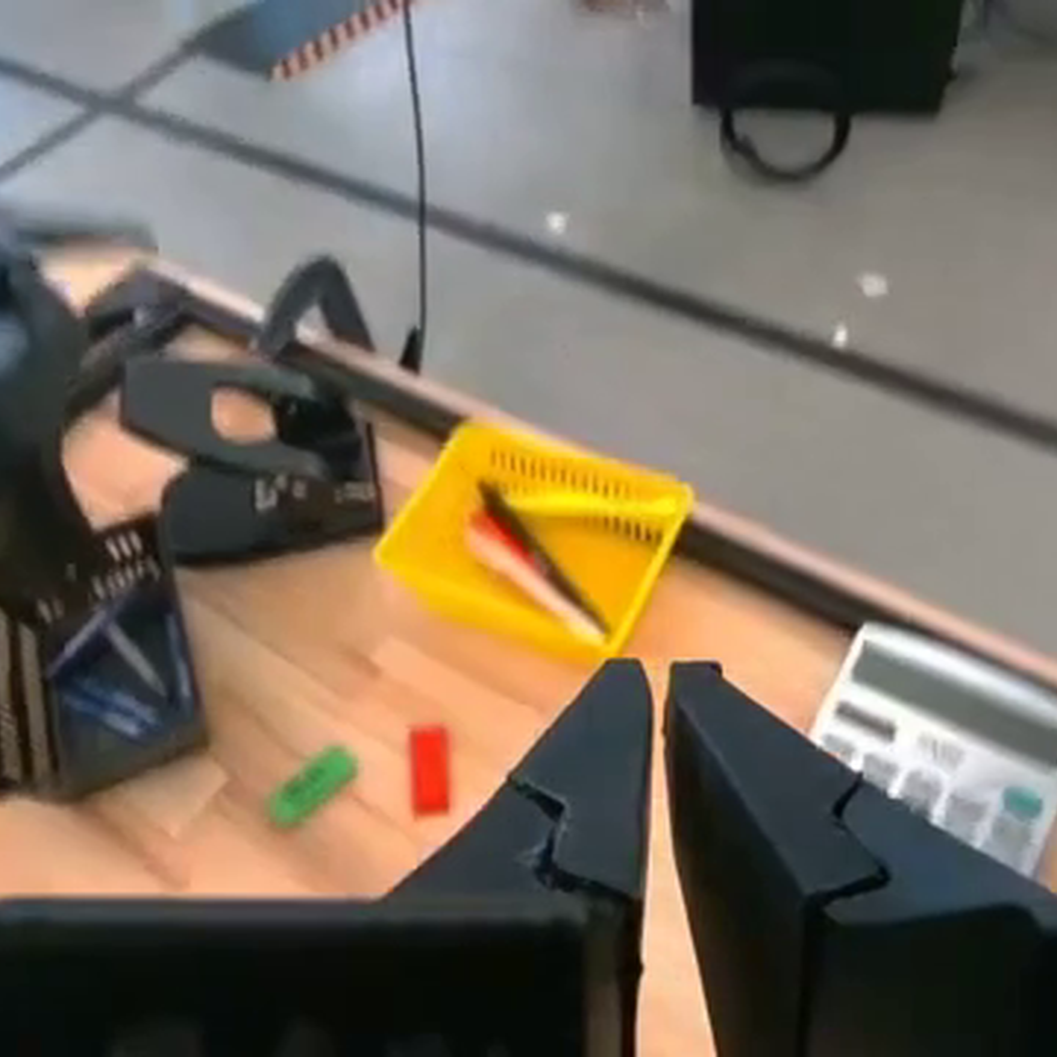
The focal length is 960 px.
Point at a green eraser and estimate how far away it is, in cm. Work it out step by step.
Pixel: (330, 767)
Edge pixels: (275, 819), (350, 754)
Size in pixels = √((350 - 275)² + (819 - 754)²) = 99 px
True size ≈ 5.1 cm
Distance from the camera = focal length · true size / size in pixels = 960 · 5.1 / 99 = 49.5 cm
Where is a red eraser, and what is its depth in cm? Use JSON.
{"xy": [427, 735], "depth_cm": 52.6}
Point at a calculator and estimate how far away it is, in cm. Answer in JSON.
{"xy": [964, 738], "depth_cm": 46.8}
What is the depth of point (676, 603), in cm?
56.6
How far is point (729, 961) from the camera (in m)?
0.078
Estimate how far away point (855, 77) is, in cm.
218.1
